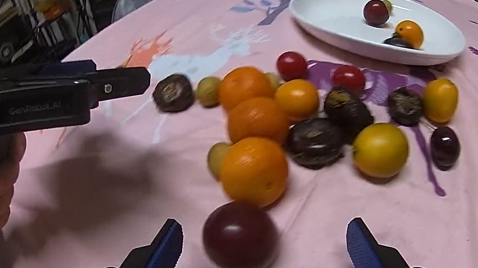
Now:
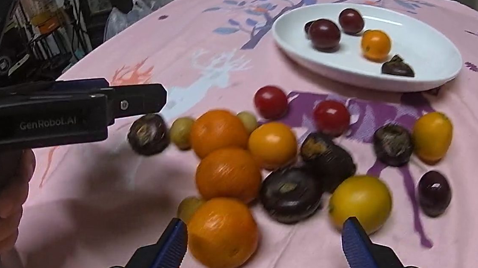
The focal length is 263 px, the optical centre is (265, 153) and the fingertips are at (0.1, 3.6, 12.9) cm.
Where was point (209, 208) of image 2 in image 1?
[243, 144]
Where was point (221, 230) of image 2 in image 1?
[257, 162]
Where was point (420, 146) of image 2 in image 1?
[429, 108]
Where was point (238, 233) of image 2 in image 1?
[272, 167]
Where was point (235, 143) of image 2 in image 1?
[263, 94]
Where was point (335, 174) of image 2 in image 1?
[356, 124]
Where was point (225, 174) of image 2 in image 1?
[257, 117]
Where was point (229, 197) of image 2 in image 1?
[262, 137]
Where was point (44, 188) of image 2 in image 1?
[55, 155]
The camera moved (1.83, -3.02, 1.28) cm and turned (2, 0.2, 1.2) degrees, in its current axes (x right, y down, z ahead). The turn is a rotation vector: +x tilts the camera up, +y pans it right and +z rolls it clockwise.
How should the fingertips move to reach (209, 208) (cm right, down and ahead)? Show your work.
Same point in image 1: (243, 144)
Lens distortion: small
Corrected for the turn = (243, 144) rotated by (-2, -0.2, -1.2) degrees = (242, 154)
Disparity in y = 154 - 208 = -54 px
Pixels from centre = 154 - 153 = 1 px
Depth = (focal length * move down - pixels from centre * move ahead) / disparity = (263 * (-3.02) - 1 * 1.28) / (-54) = (-794.26 - 1.28) / (-54) = -795.54 / (-54) = 14.7 cm
Right of the camera ≈ -3.3 cm
Down from the camera ≈ 3.1 cm
Offset = (right, down, depth) - fingertips = (-3.3, 3.1, 14.7) - (0.1, 3.6, 12.9) = (-3.4, -0.5, 1.8) cm
Is that point where the fingertips would close? no
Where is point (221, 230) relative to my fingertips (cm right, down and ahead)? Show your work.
Same point in image 1: (257, 162)
Lens distortion: small
Corrected for the turn = (257, 162) rotated by (-2, -0.2, -1.2) degrees = (256, 171)
Disparity in y = 171 - 230 = -59 px
Pixels from centre = 171 - 153 = 18 px
Depth = (focal length * move down - pixels from centre * move ahead) / disparity = (263 * (-3.02) - 18 * 1.28) / (-59) = (-794.26 - 23.04) / (-59) = -817.3 / (-59) = 13.9 cm
Right of the camera ≈ -2.4 cm
Down from the camera ≈ 4.2 cm
Offset = (right, down, depth) - fingertips = (-2.4, 4.2, 13.9) - (0.1, 3.6, 12.9) = (-2.5, 0.6, 1.0) cm
Is that point where the fingertips would close? maybe
